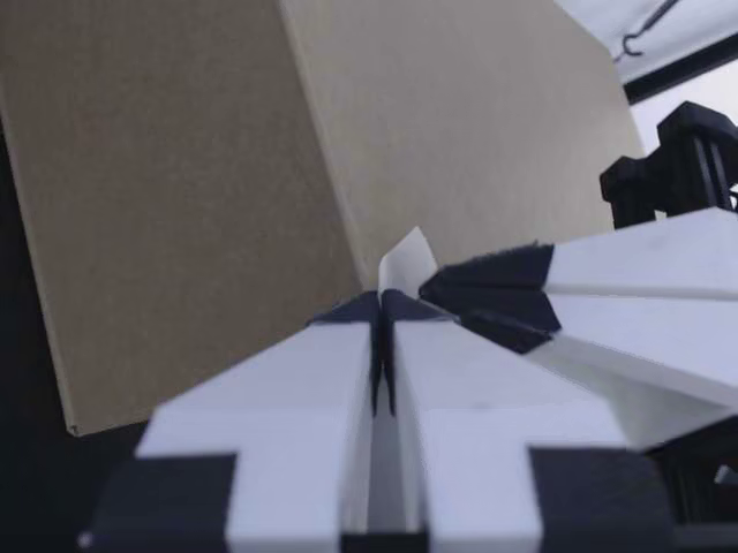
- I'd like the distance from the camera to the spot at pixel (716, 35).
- approx. 62.7 cm
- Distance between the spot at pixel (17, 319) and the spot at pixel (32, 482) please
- approx. 5.0 cm
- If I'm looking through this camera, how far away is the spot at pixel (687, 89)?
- approx. 67.5 cm
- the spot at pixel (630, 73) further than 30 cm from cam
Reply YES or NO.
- YES
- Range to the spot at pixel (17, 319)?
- approx. 22.9 cm
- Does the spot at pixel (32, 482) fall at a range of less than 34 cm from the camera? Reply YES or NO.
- YES
